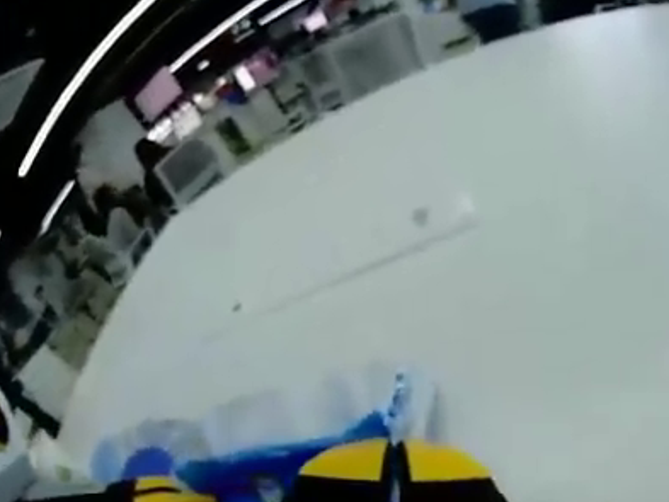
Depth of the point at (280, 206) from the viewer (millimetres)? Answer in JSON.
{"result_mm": 503}

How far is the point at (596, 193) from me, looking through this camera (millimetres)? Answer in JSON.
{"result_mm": 199}

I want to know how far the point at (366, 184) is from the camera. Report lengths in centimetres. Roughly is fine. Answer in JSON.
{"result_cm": 40}

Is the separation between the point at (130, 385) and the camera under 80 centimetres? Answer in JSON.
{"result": true}

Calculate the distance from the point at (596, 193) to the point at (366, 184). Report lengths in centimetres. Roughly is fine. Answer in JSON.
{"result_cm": 25}

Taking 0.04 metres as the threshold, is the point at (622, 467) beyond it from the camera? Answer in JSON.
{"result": true}

